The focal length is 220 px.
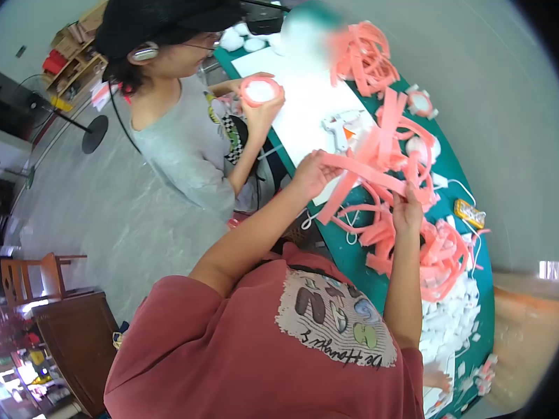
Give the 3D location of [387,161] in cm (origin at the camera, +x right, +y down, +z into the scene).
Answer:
(28.3, -12.5, 49.6)

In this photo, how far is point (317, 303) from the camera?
226 millimetres

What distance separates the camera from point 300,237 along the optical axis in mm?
1246

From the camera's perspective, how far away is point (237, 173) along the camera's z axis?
1.688 ft

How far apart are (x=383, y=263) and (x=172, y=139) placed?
1.795 feet

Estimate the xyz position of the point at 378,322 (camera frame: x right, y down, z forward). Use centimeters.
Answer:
(14.3, 15.5, 24.6)

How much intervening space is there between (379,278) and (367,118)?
47.6cm

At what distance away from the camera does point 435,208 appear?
0.541 meters

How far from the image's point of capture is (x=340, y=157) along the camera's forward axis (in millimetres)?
439

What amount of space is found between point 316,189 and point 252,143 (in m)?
0.188

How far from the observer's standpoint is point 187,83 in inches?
14.97

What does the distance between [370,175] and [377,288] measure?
1.043 feet

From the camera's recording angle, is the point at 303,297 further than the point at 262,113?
No

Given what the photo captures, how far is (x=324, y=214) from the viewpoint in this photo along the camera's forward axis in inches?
21.97

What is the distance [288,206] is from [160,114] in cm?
28.4

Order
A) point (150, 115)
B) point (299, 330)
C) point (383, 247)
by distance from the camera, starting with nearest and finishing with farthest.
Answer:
point (299, 330), point (150, 115), point (383, 247)

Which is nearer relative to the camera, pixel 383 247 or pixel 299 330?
pixel 299 330

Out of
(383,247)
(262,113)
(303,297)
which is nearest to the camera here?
(303,297)

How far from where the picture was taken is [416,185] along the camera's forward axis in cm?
47.1

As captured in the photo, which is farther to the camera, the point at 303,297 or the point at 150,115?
the point at 150,115

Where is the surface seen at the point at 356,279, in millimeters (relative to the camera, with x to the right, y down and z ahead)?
(214, 190, 541)

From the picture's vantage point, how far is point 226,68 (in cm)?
64.8

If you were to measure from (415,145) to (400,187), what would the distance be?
0.253m
